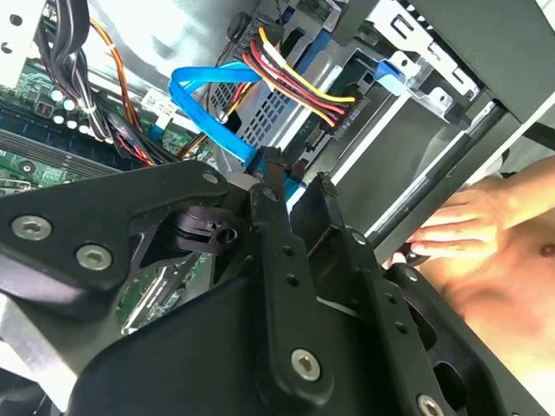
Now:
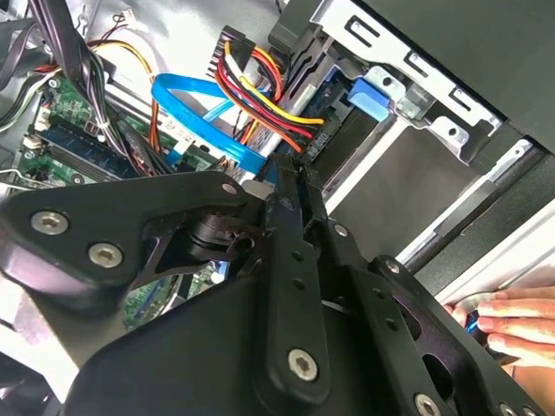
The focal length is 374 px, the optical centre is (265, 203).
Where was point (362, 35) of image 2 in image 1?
[402, 29]
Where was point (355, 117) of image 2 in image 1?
[373, 92]
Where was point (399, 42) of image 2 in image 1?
[426, 35]
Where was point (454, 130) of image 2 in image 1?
[443, 97]
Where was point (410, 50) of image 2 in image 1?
[433, 40]
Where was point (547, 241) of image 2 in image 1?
hidden
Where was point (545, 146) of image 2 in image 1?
[505, 105]
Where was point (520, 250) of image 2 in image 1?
hidden
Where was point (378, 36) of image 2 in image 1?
[413, 30]
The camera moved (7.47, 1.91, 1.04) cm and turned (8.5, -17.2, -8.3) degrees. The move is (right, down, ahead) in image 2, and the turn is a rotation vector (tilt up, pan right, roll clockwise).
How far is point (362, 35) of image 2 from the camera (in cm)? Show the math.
In image 1: (402, 29)
Lens distortion: small
Corrected for the turn = (402, 29) rotated by (-8.5, 17.2, 8.3) degrees = (561, 100)
Disparity in x = 561 − 362 = 199 px
Pixels from centre = 561 − 265 = 296 px
Depth = (focal length × move right − pixels from centre × move ahead) ÷ disparity = (374 × 7.47 − 296 × 1.04) ÷ 199 = (2793.78 − 307.84) ÷ 199 = 2485.94 ÷ 199 = 12.5 cm
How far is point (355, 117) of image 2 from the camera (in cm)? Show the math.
In image 1: (373, 92)
Lens distortion: small
Corrected for the turn = (373, 92) rotated by (-8.5, 17.2, 8.3) degrees = (518, 166)
Disparity in x = 518 − 355 = 163 px
Pixels from centre = 518 − 265 = 253 px
Depth = (focal length × move right − pixels from centre × move ahead) ÷ disparity = (374 × 7.47 − 253 × 1.04) ÷ 163 = (2793.78 − 263.12) ÷ 163 = 2530.66 ÷ 163 = 15.5 cm
